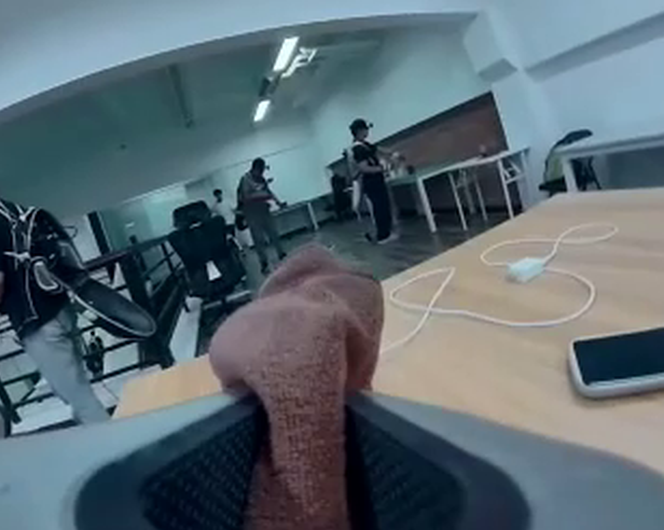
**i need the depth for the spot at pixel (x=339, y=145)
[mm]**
It's 5132 millimetres away.

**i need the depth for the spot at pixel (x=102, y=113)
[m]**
It's about 4.025 metres away.

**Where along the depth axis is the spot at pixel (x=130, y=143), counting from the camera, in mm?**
About 4291 millimetres from the camera.

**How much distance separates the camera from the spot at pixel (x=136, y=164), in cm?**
Its depth is about 438.5 centimetres.

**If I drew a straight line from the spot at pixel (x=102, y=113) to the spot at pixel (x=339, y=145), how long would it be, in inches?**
It's about 152.9 inches.

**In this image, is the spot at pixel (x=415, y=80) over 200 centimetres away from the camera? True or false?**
True

